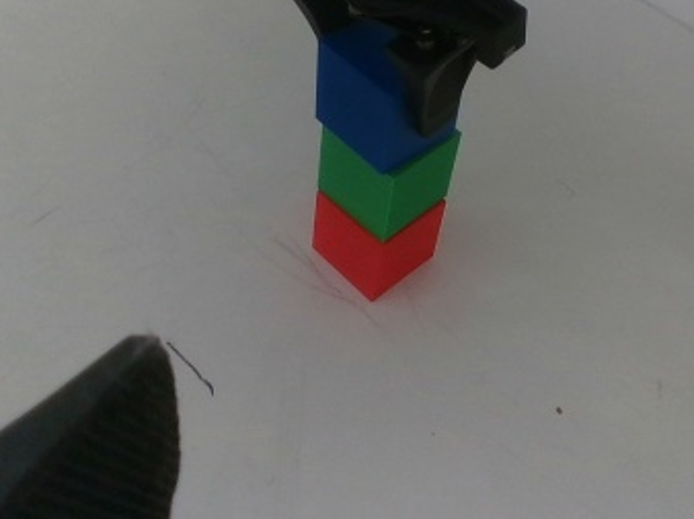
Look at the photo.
how far ahead along the gripper direction is the green cube
Approx. 31.5 cm
Figure out whether the green cube lies left or right of the hand.
Left
